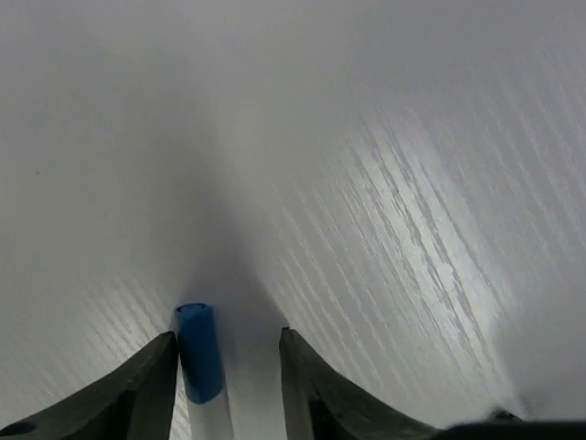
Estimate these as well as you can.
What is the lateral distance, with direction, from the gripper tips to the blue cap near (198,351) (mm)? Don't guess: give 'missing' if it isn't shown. left 9
